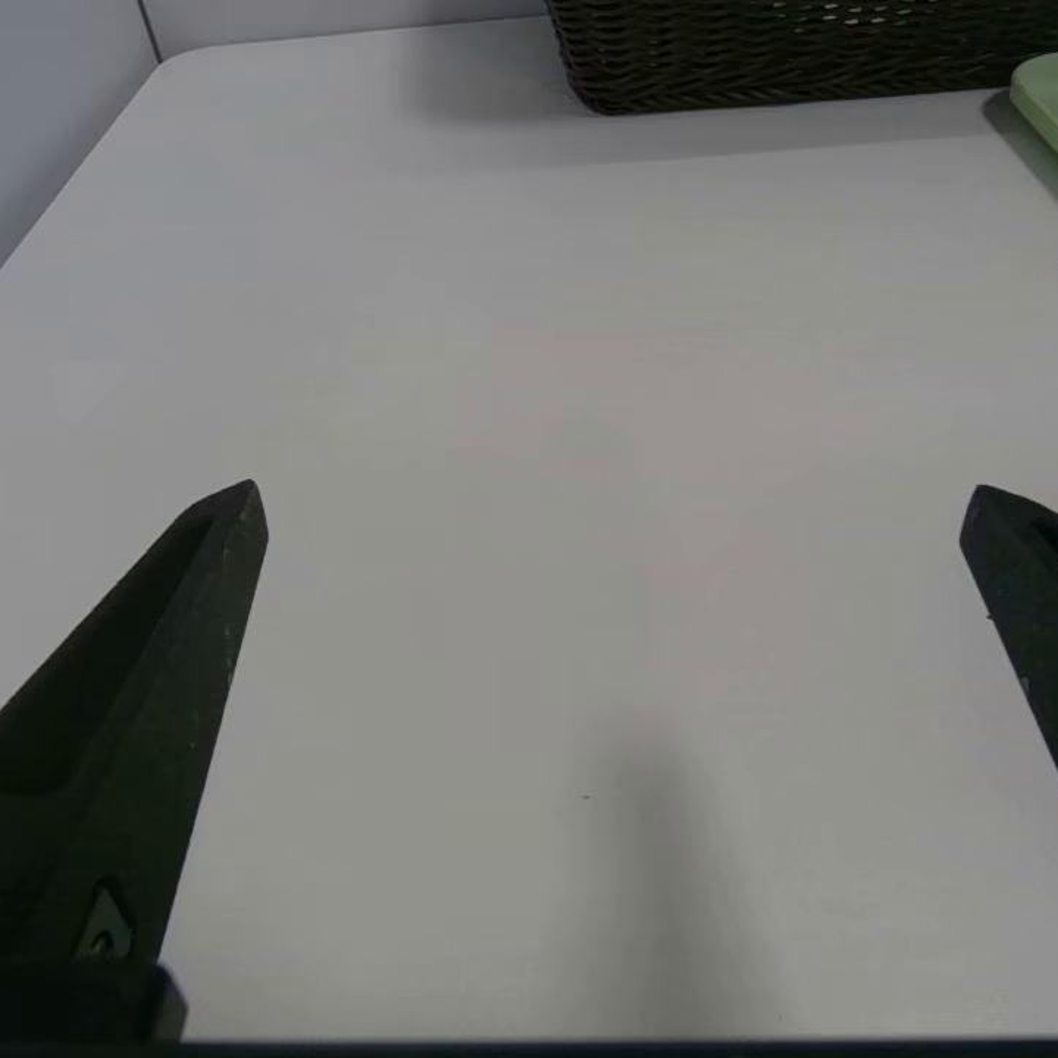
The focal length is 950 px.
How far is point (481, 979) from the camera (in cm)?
17.4
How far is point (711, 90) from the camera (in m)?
0.43
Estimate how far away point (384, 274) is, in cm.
36.1
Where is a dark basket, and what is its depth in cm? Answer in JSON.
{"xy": [660, 53], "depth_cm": 41.9}
